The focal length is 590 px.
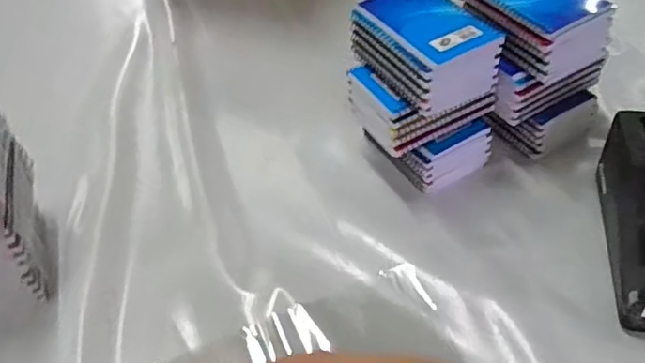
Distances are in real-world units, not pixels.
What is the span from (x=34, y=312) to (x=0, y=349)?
0.130ft

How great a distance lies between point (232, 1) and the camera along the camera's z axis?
1031mm

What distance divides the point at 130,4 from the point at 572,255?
0.81 meters

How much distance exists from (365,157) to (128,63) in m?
0.43

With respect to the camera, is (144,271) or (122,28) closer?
(144,271)

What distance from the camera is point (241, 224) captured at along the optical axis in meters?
0.62

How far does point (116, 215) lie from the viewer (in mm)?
655

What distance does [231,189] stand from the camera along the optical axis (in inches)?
25.69

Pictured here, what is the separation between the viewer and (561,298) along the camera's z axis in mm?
522

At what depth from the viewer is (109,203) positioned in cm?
67.6

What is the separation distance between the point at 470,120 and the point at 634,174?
176 millimetres

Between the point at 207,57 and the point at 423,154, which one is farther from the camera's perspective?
the point at 207,57

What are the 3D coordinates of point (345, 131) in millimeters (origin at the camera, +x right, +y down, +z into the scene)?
(31, -62, 740)

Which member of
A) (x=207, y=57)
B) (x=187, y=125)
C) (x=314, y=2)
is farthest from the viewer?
(x=314, y=2)

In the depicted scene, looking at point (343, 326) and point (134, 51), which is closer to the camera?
point (343, 326)

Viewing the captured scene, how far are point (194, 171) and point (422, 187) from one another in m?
0.26

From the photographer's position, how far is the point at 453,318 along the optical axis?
1.635 ft

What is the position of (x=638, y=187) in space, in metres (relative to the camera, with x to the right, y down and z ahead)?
(0.289, 0.005, 0.509)

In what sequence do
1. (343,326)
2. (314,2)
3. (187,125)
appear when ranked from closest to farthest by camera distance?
1. (343,326)
2. (187,125)
3. (314,2)

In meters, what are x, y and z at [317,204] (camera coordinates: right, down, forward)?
(-0.004, 0.024, 0.623)

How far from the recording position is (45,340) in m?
0.55

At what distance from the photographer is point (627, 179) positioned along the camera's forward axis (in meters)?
0.53

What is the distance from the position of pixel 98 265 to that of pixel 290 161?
0.743 feet
